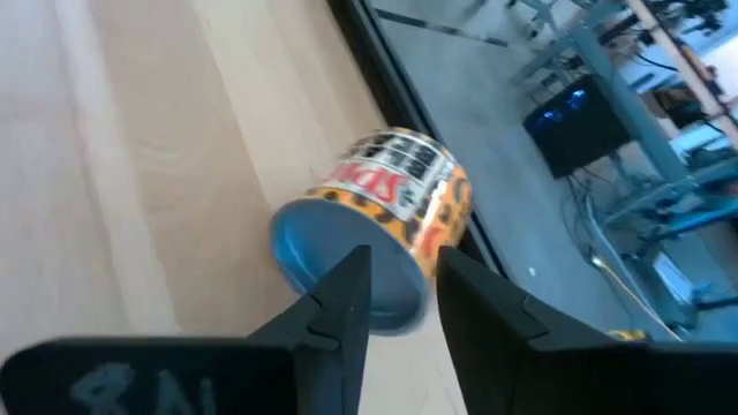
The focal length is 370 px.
Give me the depth of point (575, 150). Report lengths in cm. A rough figure will do. Spell it out.
Two hundred forty-four centimetres.
What depth would a depth sensor at the camera report for the tipped can at pixel (375, 213) (cm)? A rough figure will do. Spell it out.
Twelve centimetres.
Depth to point (676, 397), please. Report lengths in cm. A rough figure will do. Spell it out.
Three centimetres.
I want to know how far point (447, 55) is from the camera. Report lengths in cm. A rough figure will do. Spell it out.
Two hundred forty-seven centimetres.
Which is the closer of the two, point (98, 145) or point (518, 38)?
Point (98, 145).
What's the depth to point (224, 283) (cm)? A rough figure will do. Spell it out.
Fourteen centimetres.
please estimate depth for point (624, 203)
Report lengths in cm. A rough figure will do. Spell it out.
Two hundred forty-nine centimetres.
The tipped can at pixel (375, 213) from point (575, 150), distance (cm)? A rough figure will do. Spell it out.
Two hundred seventy-one centimetres.
